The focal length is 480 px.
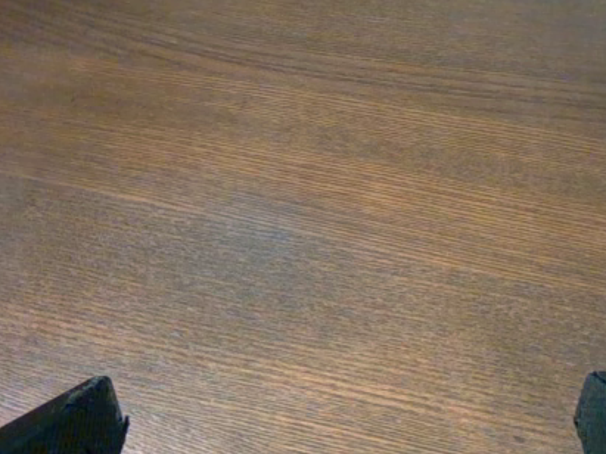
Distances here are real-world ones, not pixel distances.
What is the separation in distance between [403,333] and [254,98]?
0.558ft

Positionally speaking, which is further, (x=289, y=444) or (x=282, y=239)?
(x=282, y=239)

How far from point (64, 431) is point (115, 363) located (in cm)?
16.3

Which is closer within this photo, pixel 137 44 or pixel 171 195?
pixel 171 195

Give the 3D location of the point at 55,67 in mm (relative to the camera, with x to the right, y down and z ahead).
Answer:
(-164, -106, 338)

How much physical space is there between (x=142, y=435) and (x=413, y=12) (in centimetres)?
29.3

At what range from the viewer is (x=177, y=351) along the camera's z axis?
23.2 centimetres

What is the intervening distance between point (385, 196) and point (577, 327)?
0.370 feet

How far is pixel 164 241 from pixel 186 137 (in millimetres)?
68

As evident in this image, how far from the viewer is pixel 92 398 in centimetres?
9.0

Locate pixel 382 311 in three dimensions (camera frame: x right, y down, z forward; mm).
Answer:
(38, 40, 224)

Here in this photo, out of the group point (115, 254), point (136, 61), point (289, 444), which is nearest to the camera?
point (289, 444)

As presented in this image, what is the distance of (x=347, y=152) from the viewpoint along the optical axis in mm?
270

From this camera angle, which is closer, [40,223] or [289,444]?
[289,444]

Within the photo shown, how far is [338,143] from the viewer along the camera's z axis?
274mm

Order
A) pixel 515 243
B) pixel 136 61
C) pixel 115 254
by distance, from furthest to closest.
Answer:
pixel 136 61 → pixel 115 254 → pixel 515 243

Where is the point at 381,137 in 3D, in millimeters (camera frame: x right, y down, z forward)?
(45, -51, 271)

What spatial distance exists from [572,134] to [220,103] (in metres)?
0.208

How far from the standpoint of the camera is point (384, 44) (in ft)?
1.001

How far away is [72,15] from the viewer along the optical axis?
361 mm

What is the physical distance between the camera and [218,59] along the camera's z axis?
0.319 metres

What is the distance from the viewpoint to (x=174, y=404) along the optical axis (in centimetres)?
22.0

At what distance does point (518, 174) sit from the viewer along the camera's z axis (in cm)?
24.7
